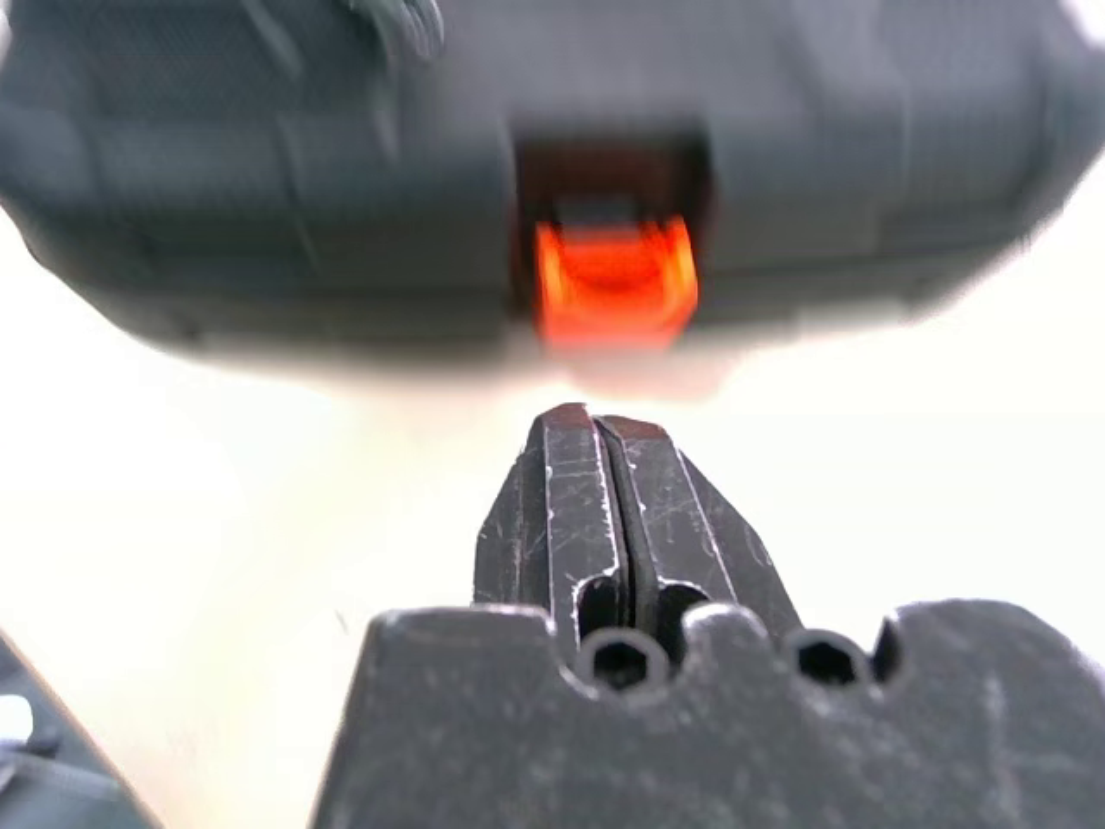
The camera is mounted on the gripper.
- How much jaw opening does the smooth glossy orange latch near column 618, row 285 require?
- Around 0.032 m, I'd say.
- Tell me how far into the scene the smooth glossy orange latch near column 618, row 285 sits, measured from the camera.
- About 0.141 m.
